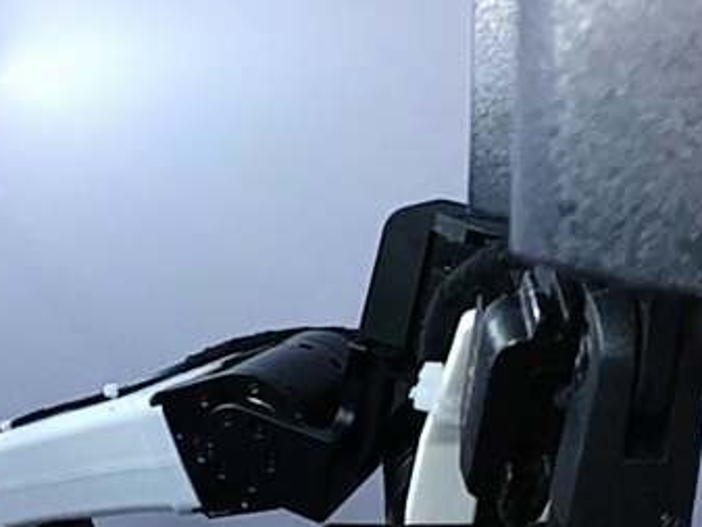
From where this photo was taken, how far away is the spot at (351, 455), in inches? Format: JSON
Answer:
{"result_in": 10.0}
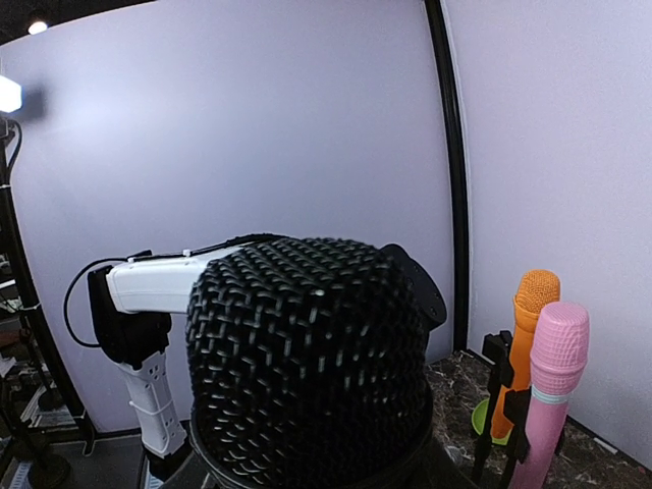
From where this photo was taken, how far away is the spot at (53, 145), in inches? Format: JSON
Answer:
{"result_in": 20.8}
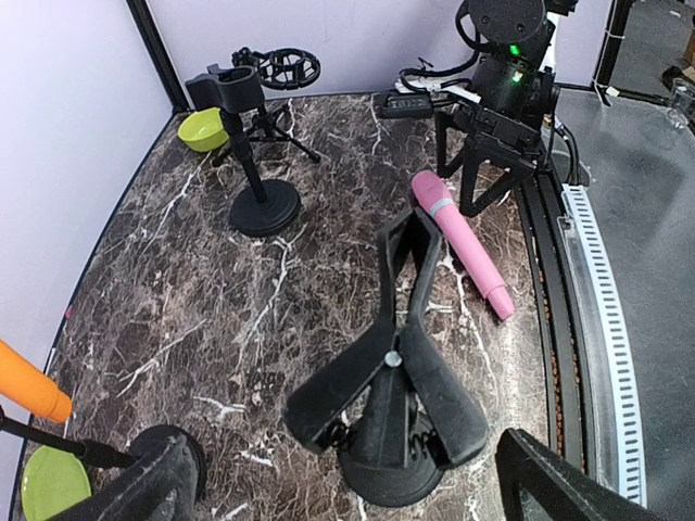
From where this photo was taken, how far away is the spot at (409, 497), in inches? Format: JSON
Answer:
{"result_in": 12.2}
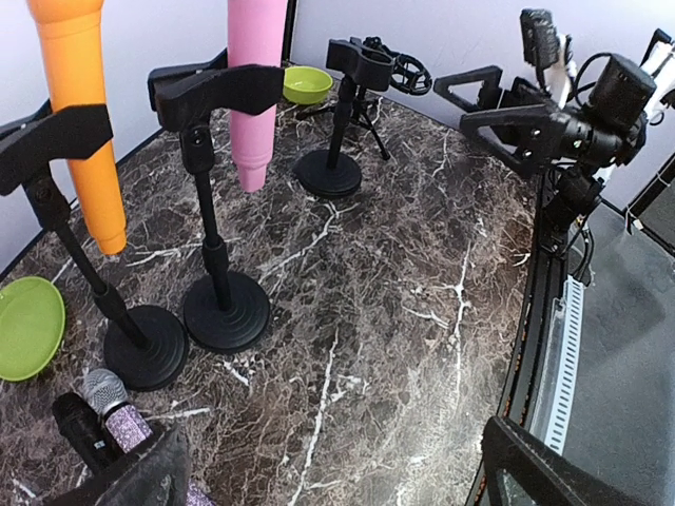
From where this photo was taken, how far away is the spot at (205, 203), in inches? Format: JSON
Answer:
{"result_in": 10.6}
